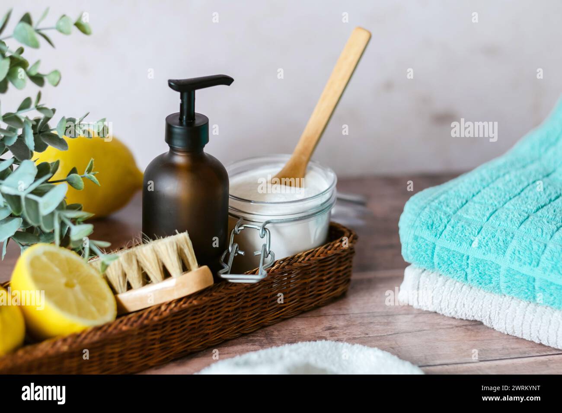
how far away is the wooden spoon at pixel (325,108) from the camera in this shot
Answer in centimetres.
70.1
From the camera's viewpoint, is the whole lemon at pixel (106,167) closer in than the white terry cloth at pixel (314,362)?
No.
Let me check the distance from the natural bristle brush at pixel (155,274) to the whole lemon at pixel (106,167). Answer in centimetres.
18.1
How far away does the natural bristle brush at pixel (155,274) sit from the point where this was shot? Answer in centimetres.
59.3
Seen from the camera, which is farther off, the glass jar at pixel (275,220) or pixel (97,331)?
glass jar at pixel (275,220)
